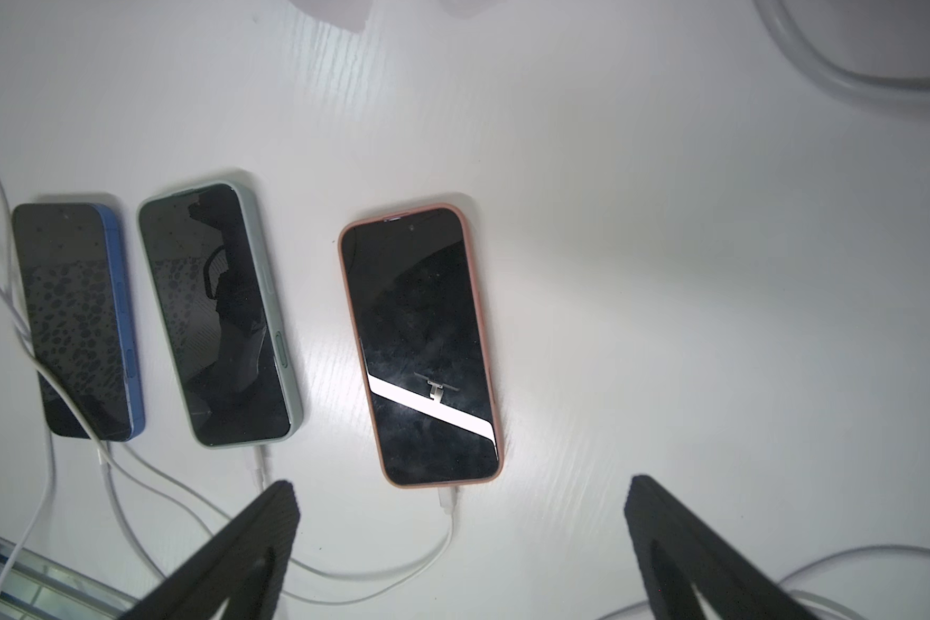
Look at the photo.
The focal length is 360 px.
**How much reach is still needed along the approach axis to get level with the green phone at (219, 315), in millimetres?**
Looks like 125mm.

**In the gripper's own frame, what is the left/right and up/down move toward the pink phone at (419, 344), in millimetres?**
You'd move 23mm left and 24mm down.

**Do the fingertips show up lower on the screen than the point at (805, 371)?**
Yes.

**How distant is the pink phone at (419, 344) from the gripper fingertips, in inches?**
Something like 4.4in.

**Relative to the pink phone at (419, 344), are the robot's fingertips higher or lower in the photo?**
The robot's fingertips are lower in the photo.

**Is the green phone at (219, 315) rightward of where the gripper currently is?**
No

